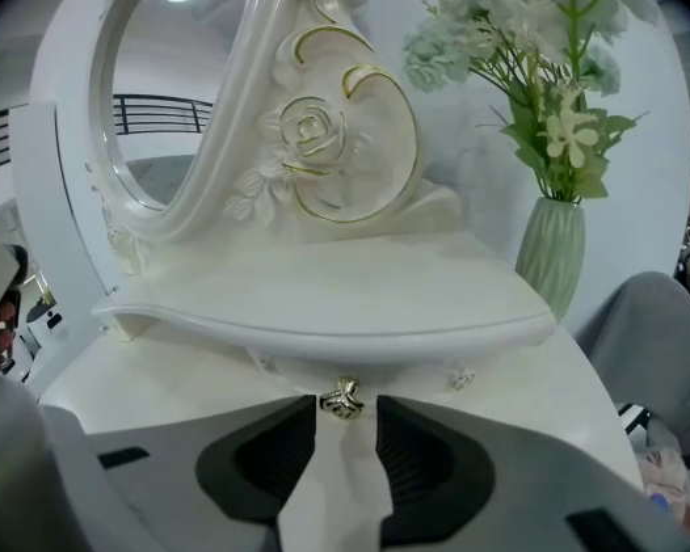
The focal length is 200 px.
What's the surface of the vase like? It has ridges running along its length.
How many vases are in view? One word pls One
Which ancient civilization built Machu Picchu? Machu Picchu was built by the Inca in the 15th century.
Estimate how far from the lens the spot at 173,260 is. Approximately 26.2 cm.
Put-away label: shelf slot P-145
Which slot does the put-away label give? The label gives shelf slot P-145.
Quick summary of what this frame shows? A two-jaw gripper is reaching toward the metal knob on an ornate white piece of furniture with a mirror, with a vase of flowers beside it.
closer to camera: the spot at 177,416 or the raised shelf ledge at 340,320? Going with the raised shelf ledge at 340,320.
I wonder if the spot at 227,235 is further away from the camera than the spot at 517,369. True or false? true
